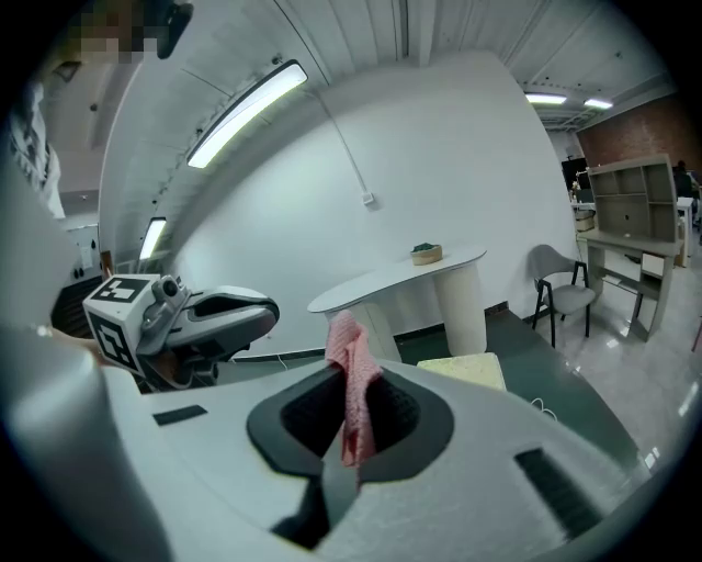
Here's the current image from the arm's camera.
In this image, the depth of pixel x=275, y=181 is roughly 1.46 m.
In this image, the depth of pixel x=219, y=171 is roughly 1.60 m.
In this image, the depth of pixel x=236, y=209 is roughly 1.65 m.
